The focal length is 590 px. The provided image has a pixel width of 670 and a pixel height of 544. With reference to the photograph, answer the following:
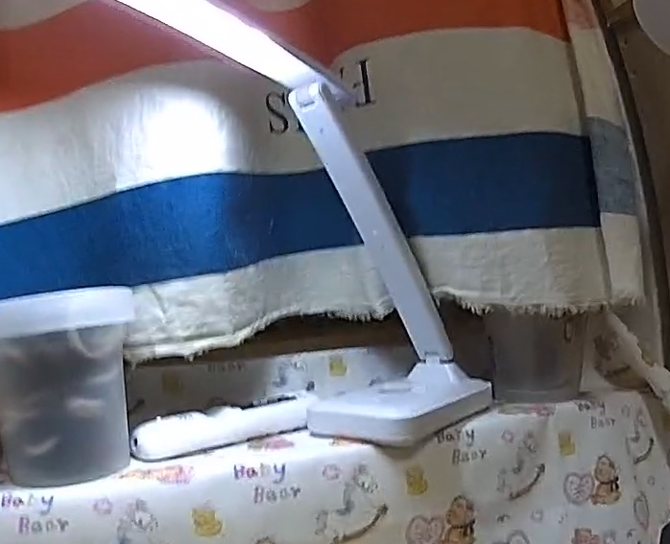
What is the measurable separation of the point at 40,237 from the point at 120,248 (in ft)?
0.204

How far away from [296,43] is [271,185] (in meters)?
0.117

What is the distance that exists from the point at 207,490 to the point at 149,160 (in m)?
0.206

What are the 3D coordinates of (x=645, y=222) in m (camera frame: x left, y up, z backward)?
(-0.278, 0.056, -0.479)

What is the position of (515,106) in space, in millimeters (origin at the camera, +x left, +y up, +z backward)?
(-121, 114, -372)

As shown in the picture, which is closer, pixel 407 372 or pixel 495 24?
pixel 495 24

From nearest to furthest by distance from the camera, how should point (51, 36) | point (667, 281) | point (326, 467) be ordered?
point (326, 467), point (51, 36), point (667, 281)

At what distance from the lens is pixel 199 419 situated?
364mm

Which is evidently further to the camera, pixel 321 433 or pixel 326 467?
pixel 321 433

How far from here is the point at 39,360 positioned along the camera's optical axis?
287 millimetres

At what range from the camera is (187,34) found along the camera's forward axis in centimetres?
30.3

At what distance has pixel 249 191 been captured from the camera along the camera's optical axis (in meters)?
0.406

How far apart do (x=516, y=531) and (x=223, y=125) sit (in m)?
0.339

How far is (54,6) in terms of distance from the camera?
35.4 cm

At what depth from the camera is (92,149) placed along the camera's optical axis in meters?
0.363

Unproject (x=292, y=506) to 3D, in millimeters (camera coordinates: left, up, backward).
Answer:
(23, -133, -316)

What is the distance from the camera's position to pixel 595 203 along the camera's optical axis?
1.242ft

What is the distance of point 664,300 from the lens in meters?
0.463

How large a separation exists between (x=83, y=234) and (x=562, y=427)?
1.200 ft

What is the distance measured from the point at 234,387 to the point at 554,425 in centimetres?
24.2

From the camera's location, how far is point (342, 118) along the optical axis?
0.355 m

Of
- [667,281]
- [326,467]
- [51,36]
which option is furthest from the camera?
[667,281]

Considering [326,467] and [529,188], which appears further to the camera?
[529,188]
